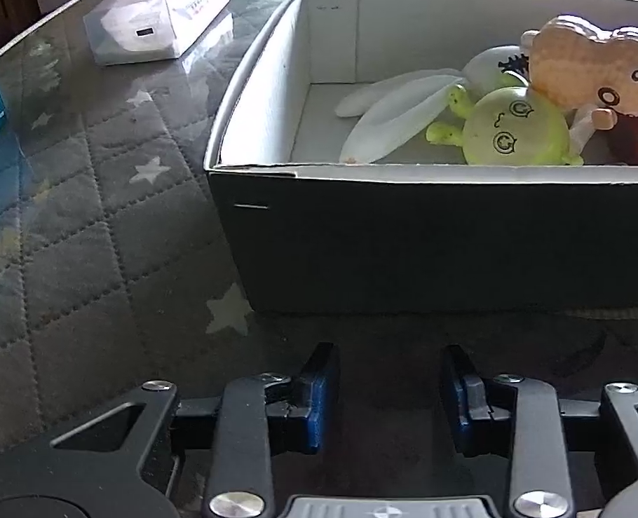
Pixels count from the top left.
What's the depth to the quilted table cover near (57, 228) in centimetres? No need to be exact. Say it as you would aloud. Twenty-five centimetres
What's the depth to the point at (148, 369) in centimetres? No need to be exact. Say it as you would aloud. Nineteen centimetres
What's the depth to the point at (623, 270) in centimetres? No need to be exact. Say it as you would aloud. Sixteen centimetres
